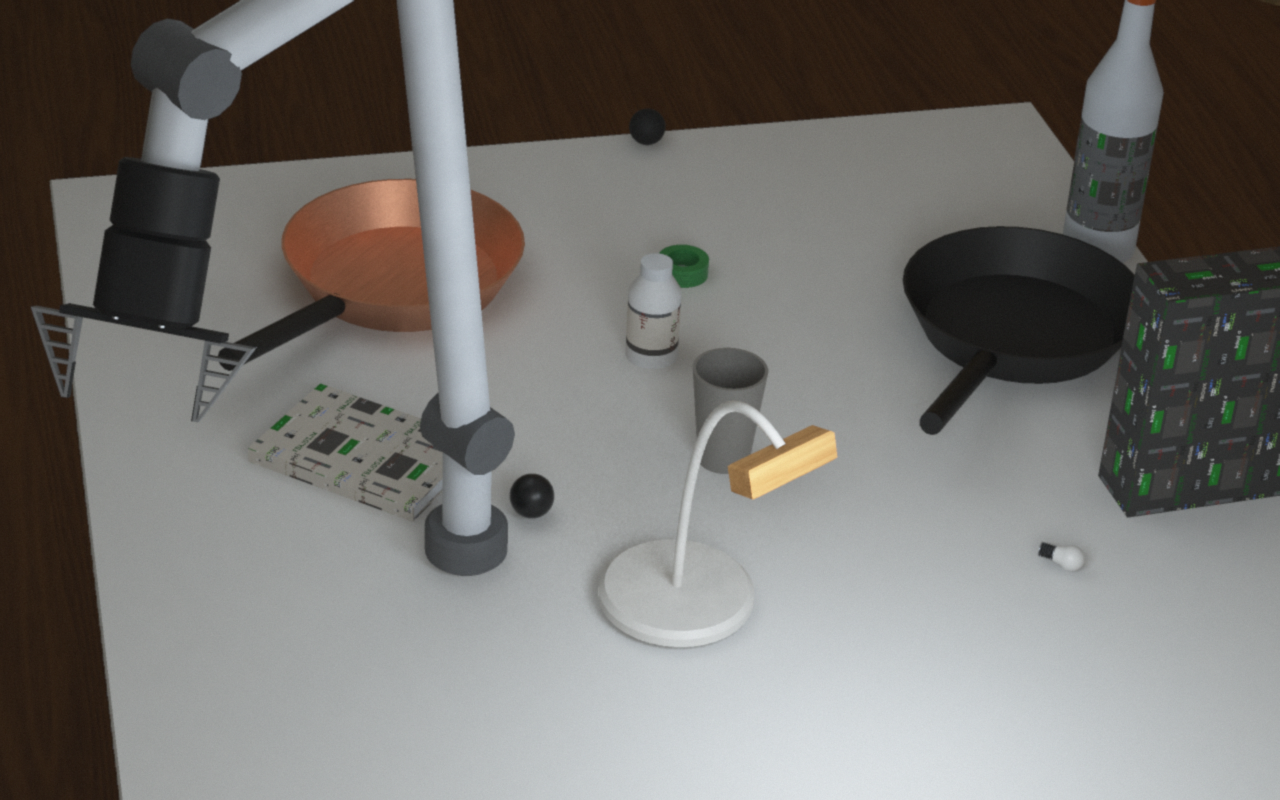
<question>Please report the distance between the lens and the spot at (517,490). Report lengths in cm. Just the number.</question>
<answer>229</answer>
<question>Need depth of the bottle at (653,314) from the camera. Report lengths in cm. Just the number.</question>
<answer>247</answer>
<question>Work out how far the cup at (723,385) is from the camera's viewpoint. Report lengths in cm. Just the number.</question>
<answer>238</answer>
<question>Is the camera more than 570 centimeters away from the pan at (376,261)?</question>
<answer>No</answer>
